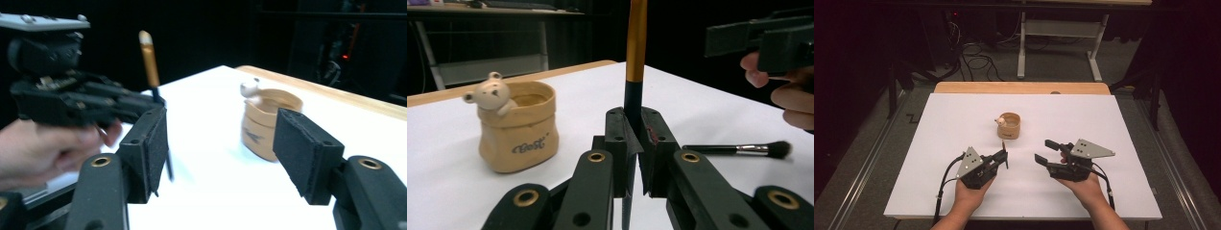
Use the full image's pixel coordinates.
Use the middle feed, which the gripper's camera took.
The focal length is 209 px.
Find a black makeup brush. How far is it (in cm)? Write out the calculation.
Pixel: (743, 148)
Edges: (693, 150), (790, 150)
Size in the image = 790 - 693 = 97 px
True size ~ 13.0 cm
Depth = focal length * true size / size in the image = 209 * 13.0 / 97 = 28.0 cm
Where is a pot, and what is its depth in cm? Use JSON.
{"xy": [518, 127], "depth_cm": 19.7}
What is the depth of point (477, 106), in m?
0.192
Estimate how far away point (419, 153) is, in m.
0.236
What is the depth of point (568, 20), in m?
1.273
